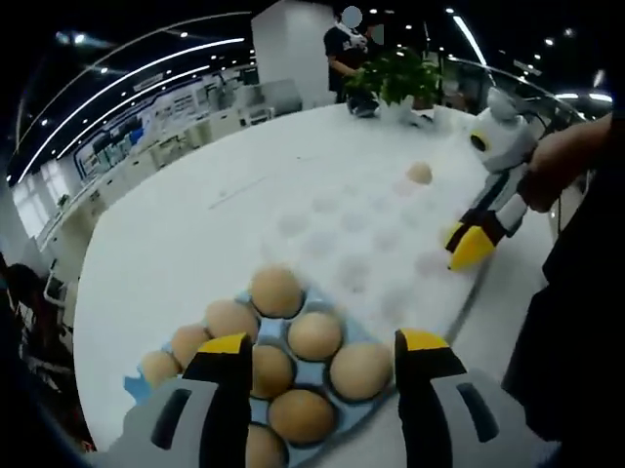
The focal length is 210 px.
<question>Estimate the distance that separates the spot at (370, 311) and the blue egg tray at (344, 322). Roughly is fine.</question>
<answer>1 inch</answer>
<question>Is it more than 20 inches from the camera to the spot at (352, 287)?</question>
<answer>No</answer>
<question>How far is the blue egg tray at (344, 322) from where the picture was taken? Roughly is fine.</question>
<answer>6 inches</answer>
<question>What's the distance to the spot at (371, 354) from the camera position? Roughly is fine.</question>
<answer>5 inches</answer>
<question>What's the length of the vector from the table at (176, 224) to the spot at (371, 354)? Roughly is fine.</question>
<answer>16 inches</answer>
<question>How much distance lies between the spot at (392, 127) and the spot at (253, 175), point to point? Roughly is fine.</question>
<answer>21 inches</answer>
